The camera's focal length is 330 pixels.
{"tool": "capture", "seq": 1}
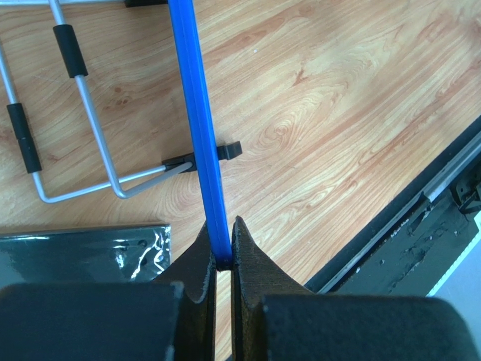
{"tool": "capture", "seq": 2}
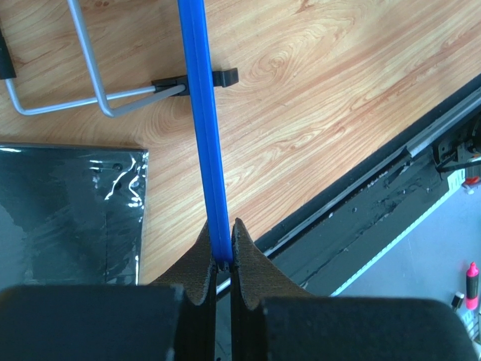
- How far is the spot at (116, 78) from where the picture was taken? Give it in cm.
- 25.6 cm.
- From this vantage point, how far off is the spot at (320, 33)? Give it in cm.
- 34.3 cm.
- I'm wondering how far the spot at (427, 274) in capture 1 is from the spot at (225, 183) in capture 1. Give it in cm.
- 34.4 cm.
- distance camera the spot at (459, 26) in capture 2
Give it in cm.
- 45.4 cm.
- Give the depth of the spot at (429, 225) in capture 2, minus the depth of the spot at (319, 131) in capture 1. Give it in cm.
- 16.7 cm.
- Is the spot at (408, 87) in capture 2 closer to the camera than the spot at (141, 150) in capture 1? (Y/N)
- N.
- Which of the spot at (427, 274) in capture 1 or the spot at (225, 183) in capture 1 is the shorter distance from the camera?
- The spot at (225, 183) in capture 1.
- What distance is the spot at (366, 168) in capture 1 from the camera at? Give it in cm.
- 41.5 cm.
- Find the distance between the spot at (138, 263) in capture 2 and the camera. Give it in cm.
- 29.7 cm.
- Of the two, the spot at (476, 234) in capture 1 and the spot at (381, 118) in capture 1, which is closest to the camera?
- The spot at (381, 118) in capture 1.
